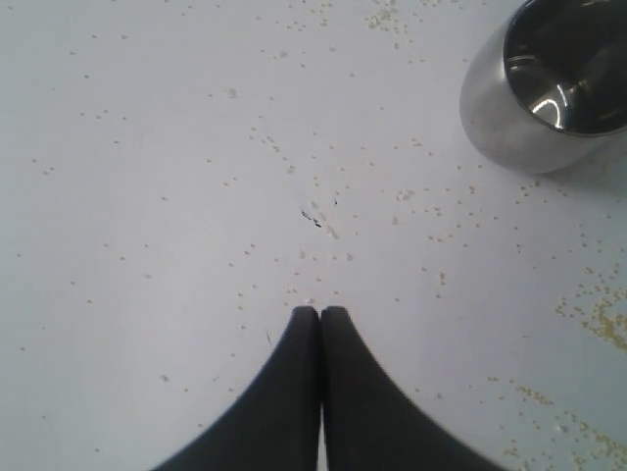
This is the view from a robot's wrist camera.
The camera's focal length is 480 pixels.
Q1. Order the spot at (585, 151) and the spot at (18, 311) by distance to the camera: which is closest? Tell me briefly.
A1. The spot at (585, 151) is the nearer one.

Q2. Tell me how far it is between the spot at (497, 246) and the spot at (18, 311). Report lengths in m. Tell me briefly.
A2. ~0.269m

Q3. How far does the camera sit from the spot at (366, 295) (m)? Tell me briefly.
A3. That's 0.266m.

